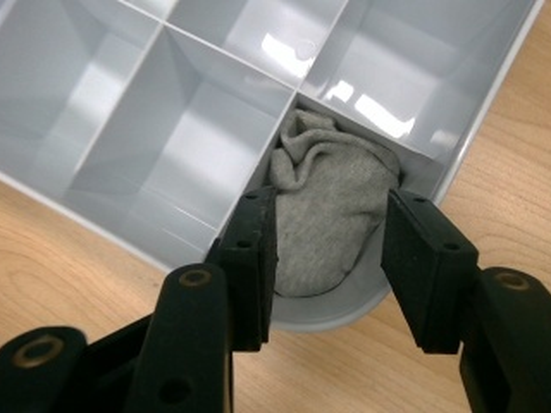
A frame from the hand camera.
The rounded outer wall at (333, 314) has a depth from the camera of 121 mm.
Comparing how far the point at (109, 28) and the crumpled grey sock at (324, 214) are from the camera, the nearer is the crumpled grey sock at (324, 214).
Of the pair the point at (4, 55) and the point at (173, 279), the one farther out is the point at (4, 55).
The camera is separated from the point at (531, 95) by 191 mm.
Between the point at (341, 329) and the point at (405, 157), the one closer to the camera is the point at (405, 157).
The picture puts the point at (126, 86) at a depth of 155 mm.
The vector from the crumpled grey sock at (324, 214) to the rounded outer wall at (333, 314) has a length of 52 mm.
